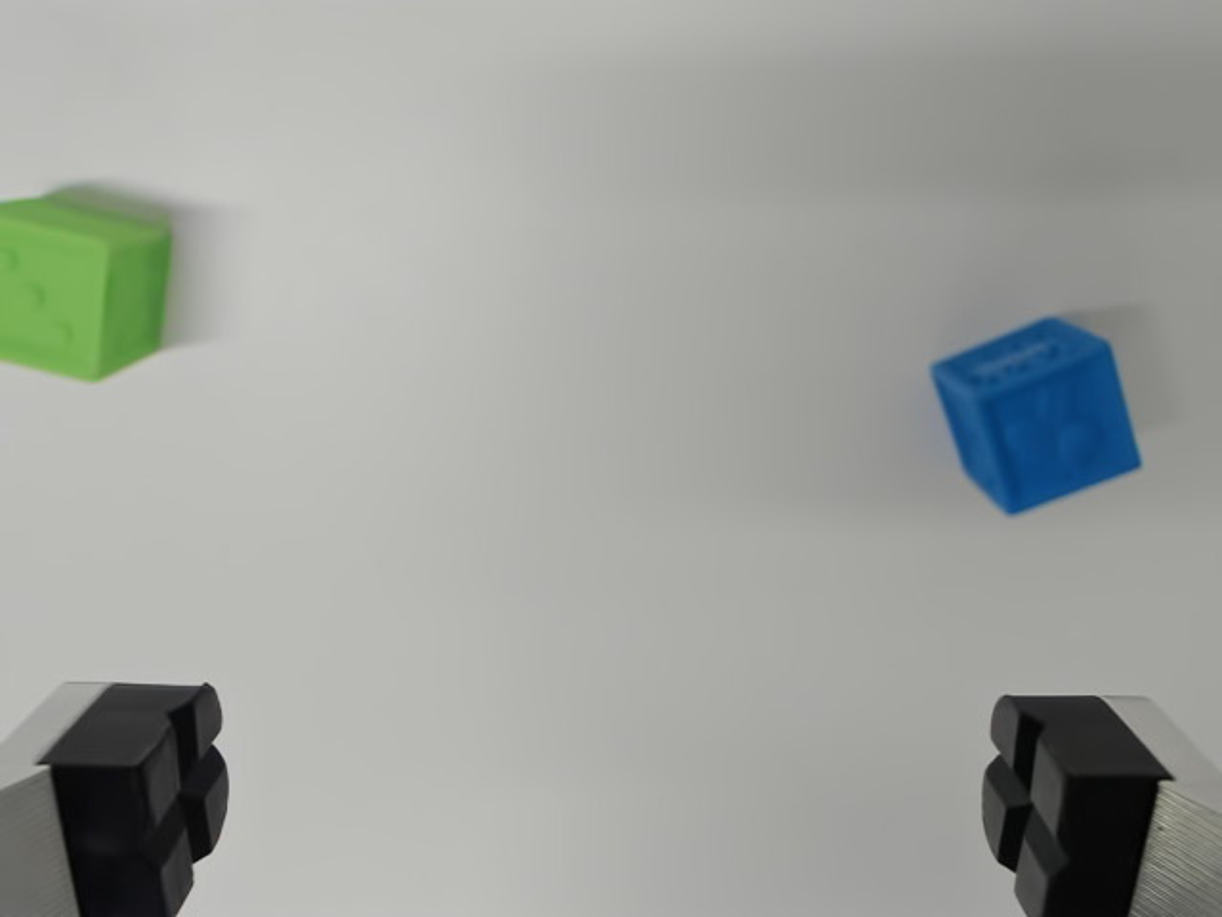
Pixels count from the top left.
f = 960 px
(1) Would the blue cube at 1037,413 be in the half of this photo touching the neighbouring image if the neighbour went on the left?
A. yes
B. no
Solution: B
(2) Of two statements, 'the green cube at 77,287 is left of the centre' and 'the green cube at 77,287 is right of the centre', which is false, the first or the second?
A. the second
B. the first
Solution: A
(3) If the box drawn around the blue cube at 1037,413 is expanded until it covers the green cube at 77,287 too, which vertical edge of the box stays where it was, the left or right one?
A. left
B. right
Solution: B
